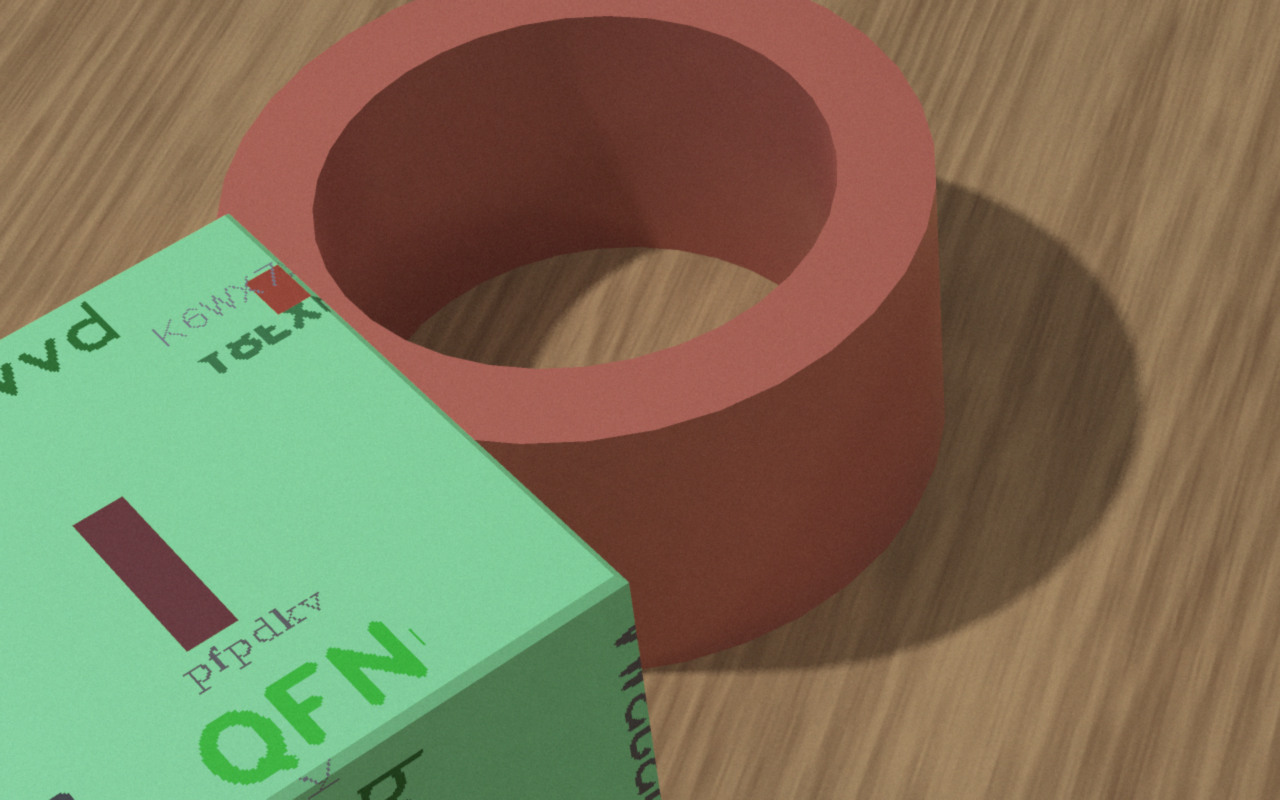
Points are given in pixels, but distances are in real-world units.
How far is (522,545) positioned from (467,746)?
17 mm

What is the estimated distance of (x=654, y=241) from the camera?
1.655 feet

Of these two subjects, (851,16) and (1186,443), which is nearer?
(1186,443)

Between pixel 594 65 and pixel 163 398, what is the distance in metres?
0.22

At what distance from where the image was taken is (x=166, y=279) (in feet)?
0.92

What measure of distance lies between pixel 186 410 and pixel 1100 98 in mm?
283

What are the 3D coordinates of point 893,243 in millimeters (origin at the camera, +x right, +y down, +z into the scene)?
(35, -22, 431)

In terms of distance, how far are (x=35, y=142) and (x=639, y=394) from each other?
0.17 m

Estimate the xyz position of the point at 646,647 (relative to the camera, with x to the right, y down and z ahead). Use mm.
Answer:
(1, 35, 440)

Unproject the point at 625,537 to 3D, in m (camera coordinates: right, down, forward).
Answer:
(-0.002, 0.019, 0.424)

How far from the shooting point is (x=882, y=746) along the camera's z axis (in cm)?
43.0

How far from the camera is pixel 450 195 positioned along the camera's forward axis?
488 mm

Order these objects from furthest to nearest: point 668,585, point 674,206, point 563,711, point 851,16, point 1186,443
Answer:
point 851,16, point 674,206, point 1186,443, point 668,585, point 563,711

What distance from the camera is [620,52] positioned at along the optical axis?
1.565 ft

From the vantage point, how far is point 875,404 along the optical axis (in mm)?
433

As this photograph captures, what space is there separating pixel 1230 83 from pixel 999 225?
0.170 ft

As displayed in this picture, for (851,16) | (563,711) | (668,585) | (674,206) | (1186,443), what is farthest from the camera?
(851,16)

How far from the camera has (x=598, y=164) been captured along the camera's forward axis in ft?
1.62

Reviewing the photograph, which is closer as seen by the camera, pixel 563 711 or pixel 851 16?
pixel 563 711

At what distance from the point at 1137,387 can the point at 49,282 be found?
18.0 cm

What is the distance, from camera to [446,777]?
0.819 ft

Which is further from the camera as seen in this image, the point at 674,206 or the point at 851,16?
the point at 851,16

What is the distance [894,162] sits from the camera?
442 mm
